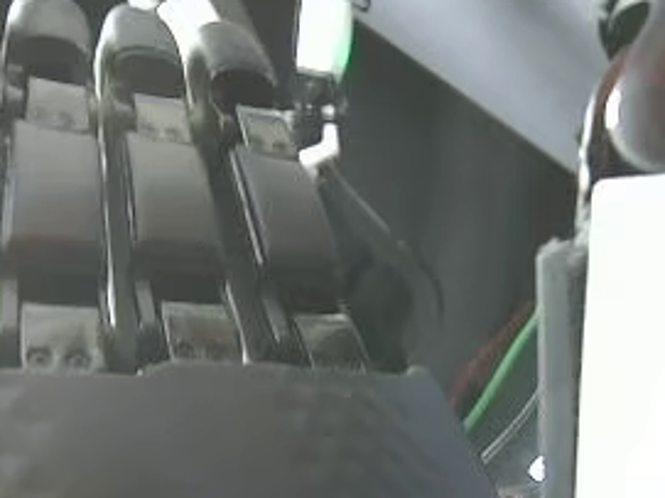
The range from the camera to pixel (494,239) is 80 cm.
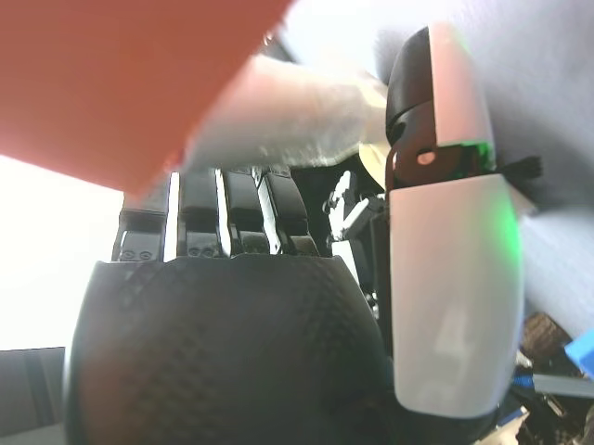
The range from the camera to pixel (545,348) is 35 cm.
